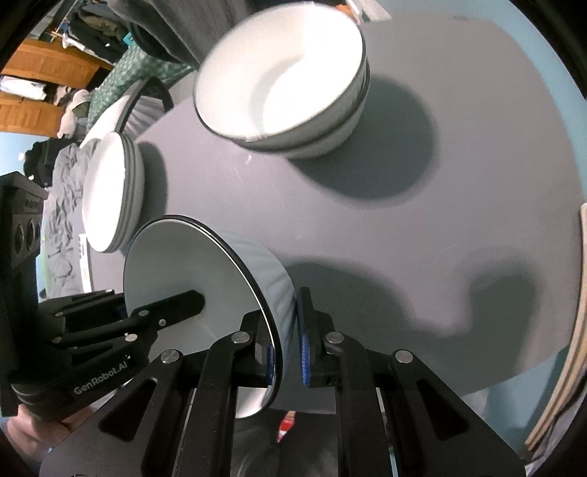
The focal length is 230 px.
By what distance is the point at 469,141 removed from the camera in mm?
140

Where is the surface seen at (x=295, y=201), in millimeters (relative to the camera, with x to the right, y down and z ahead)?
(9, -34, 206)

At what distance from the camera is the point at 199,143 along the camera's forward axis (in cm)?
24.6

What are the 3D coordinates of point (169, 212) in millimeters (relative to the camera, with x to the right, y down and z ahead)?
(-152, -34, 269)

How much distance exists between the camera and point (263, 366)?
0.070 meters

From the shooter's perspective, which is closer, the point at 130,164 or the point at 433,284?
the point at 433,284

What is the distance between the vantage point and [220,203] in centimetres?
23.7

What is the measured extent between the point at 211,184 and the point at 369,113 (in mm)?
181

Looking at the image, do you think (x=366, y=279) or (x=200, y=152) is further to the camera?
(x=200, y=152)

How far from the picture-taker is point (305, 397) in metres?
0.211

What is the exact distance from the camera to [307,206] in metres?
0.202

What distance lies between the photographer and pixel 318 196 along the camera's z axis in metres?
0.197

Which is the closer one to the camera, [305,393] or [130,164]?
[305,393]

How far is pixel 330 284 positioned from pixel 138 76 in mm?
1632

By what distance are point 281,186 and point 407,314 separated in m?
0.165

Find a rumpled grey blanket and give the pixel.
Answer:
[62,205]

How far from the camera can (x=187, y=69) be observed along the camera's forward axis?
105.8 centimetres

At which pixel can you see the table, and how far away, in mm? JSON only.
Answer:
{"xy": [421, 239], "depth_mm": 166}

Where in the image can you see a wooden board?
(577, 323)

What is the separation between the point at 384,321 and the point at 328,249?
0.275 ft
